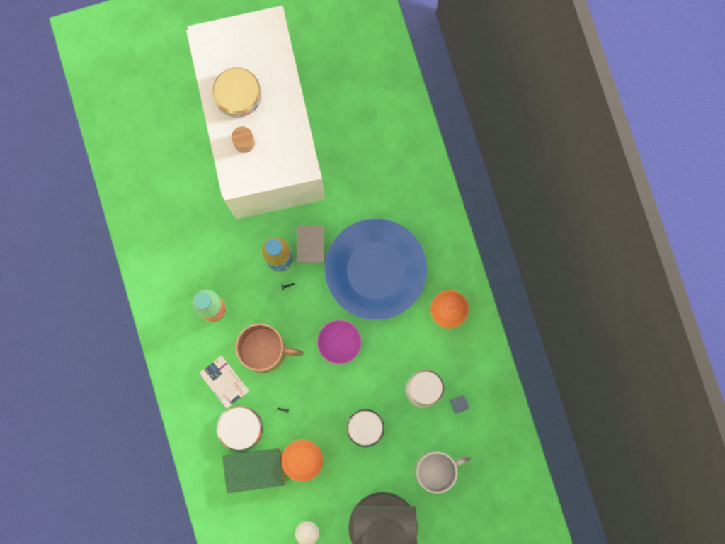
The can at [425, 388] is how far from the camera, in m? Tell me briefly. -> About 2.18 meters from the camera.
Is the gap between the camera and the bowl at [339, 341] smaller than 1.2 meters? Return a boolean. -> False
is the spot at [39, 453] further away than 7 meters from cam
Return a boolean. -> False
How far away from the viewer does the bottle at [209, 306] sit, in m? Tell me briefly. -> The bottle at [209, 306] sits about 2.17 meters away.
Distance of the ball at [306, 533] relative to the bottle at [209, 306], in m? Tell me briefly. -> I'd say 0.45 meters.
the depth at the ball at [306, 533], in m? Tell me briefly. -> The depth is 2.23 meters.
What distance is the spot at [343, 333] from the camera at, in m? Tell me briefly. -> Approximately 2.31 meters.
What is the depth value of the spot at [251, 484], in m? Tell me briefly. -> Roughly 2.25 meters from the viewpoint.
